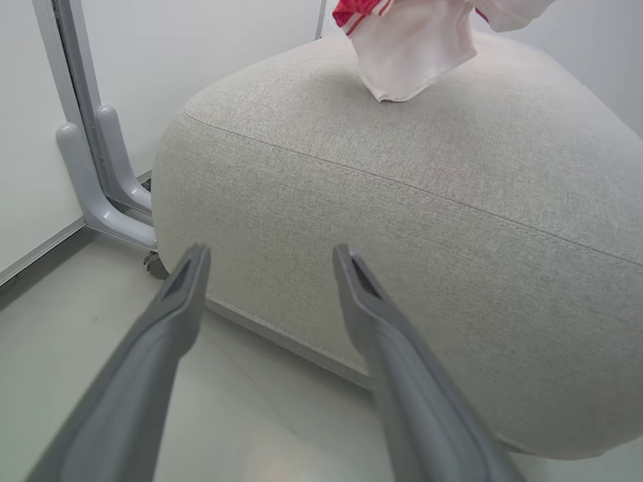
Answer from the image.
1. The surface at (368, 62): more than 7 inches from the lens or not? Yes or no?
yes
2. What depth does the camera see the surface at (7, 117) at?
approx. 0.351 meters
